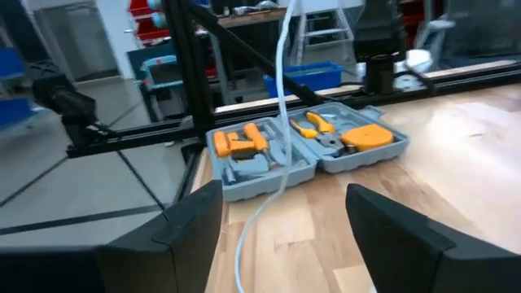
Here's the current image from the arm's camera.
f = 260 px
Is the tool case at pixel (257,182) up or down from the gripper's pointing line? down
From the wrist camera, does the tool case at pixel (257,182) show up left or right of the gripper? left
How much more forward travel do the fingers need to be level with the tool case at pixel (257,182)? 165 millimeters
